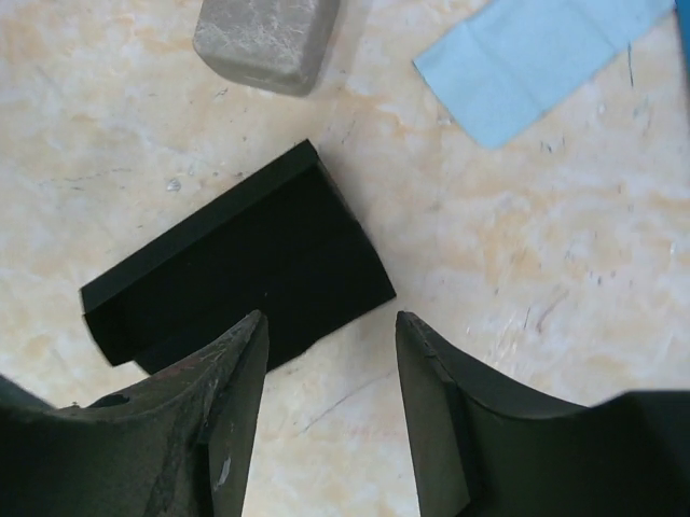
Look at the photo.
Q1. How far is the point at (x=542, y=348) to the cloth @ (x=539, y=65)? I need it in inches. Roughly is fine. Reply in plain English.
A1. distance from the point at (x=542, y=348) to the cloth @ (x=539, y=65) is roughly 6in

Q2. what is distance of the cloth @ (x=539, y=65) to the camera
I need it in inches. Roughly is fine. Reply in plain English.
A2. Looking through the camera, the cloth @ (x=539, y=65) is about 9in away.

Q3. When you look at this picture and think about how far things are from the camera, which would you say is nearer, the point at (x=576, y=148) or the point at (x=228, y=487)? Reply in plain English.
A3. Of the point at (x=576, y=148) and the point at (x=228, y=487), the camera is closer to the point at (x=228, y=487).

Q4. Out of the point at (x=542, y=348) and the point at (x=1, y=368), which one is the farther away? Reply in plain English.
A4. Depth comparison of the point at (x=542, y=348) and the point at (x=1, y=368): the farther is the point at (x=1, y=368).

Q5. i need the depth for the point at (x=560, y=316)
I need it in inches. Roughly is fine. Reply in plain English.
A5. The estimated depth of the point at (x=560, y=316) from the camera is 9in.

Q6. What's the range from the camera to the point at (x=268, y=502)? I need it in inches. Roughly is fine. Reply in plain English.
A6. The scene depth at the point at (x=268, y=502) is 10in.

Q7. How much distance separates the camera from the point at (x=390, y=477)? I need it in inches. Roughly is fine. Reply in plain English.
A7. Seen from the camera, the point at (x=390, y=477) lies at a depth of 9in.

